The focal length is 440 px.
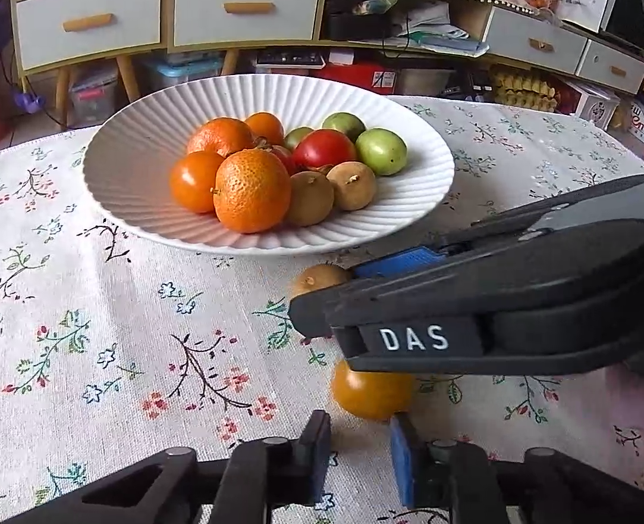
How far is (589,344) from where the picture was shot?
67 millimetres

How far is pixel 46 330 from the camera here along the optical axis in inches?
7.00

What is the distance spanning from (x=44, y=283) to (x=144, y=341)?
2.95 inches

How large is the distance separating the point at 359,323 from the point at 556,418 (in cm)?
12.2

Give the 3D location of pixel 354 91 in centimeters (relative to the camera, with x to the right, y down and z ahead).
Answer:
(2.1, -12.5, 30.8)

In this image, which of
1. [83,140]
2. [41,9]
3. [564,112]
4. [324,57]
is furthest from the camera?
[564,112]

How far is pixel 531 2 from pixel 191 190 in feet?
5.008

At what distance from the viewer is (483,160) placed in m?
0.350

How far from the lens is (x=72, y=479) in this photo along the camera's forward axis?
0.130m

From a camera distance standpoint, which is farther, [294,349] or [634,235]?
[294,349]

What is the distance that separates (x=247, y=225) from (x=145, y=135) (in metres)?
0.123

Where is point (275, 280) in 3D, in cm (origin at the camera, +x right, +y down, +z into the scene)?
(-2.3, 0.9, 21.5)

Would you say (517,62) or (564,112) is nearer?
(517,62)

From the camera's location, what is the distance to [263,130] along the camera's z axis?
263 millimetres

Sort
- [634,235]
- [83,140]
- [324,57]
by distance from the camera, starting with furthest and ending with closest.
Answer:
[324,57]
[83,140]
[634,235]

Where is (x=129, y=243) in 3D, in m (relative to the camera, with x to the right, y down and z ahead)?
(-0.103, -0.012, 0.222)

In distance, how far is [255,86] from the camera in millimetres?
309

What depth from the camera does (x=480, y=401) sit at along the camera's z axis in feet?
0.567

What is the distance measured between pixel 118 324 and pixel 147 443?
0.061 m

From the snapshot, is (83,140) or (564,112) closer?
(83,140)

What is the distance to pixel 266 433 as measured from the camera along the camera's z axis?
15.6cm

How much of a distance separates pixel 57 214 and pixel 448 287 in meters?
0.245

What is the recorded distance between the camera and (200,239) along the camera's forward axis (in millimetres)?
174
